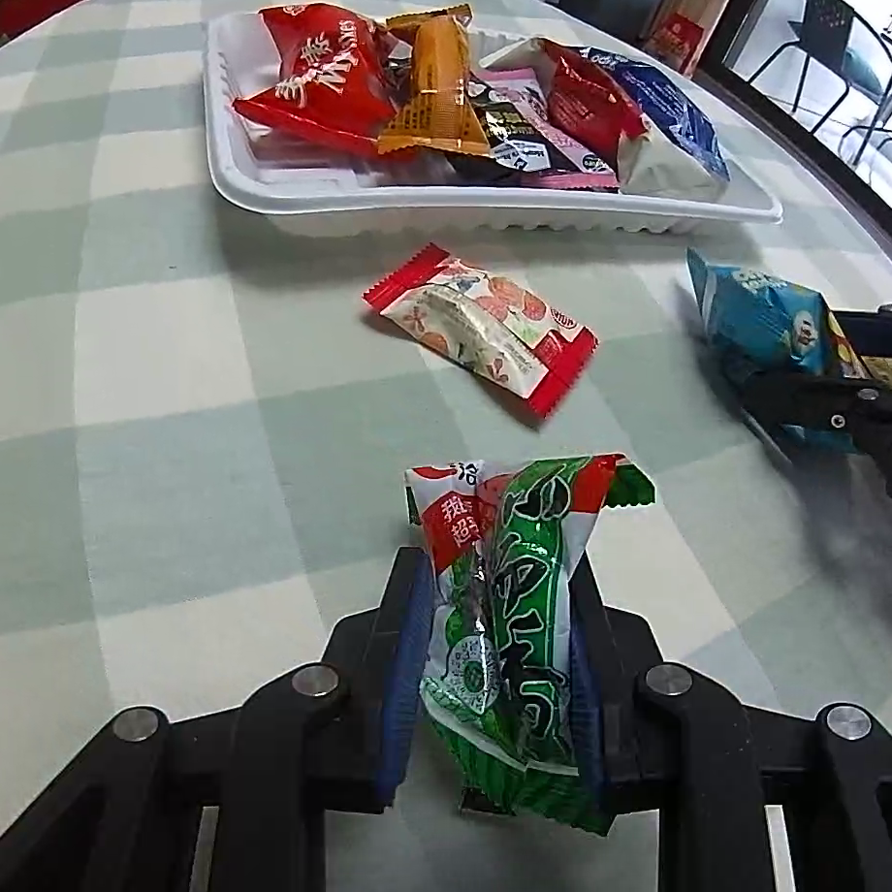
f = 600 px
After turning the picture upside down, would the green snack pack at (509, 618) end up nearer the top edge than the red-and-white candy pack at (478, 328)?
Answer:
yes
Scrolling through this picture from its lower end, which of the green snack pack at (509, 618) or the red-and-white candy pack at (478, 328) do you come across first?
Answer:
the green snack pack
